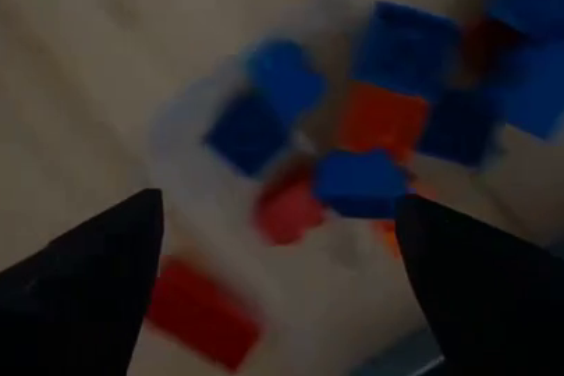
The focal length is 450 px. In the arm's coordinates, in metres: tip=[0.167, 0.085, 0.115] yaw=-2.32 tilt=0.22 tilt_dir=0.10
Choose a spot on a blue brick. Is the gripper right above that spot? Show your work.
Blue brick: pixel (245, 135)
Spot straight below the gripper: (300, 126)
Gap right in the picture ≈ -0.026 m
Gap up in the picture ≈ -0.008 m
Picture right, in the arm's axes = (cos(yaw), sin(yaw)) = (cos(-2.32), sin(-2.32)) = (-0.681, -0.732)
Picture up, in the arm's axes = (-sin(yaw), cos(yaw)) = (0.732, -0.681)
Move = gap right × picture right + gap up × picture up = -0.026 × (-0.681, -0.732) + (-0.008) × (0.732, -0.681) = (0.012, 0.024) m
Goal = tip + move = (0.167, 0.085) + (0.012, 0.024) = (0.179, 0.109) m
Distance to move = √(0.012² + 0.024²) = 0.027 m
Lined up (within 0.02 m)? 0.027 ≥ 0.02, so no
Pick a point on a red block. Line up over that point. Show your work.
Red block: pixel (192, 312)
Spot straight below the gripper: (300, 126)
Gap right in the picture ≈ -0.055 m
Gap up in the picture ≈ -0.110 m
Picture right, in the arm's axes = (cos(yaw), sin(yaw)) = (cos(-2.32), sin(-2.32)) = (-0.681, -0.732)
Picture up, in the arm's axes = (-sin(yaw), cos(yaw)) = (0.732, -0.681)
Move = gap right × picture right + gap up × picture up = -0.055 × (-0.681, -0.732) + (-0.110) × (0.732, -0.681) = (-0.043, 0.115) m
Goal = tip + move = (0.167, 0.085) + (-0.043, 0.115) = (0.124, 0.200) m
Distance to move = √((-0.043)² + 0.115²) = 0.123 m
Lined up before the move (within 0.02 m)? 0.123 ≥ 0.02, so no
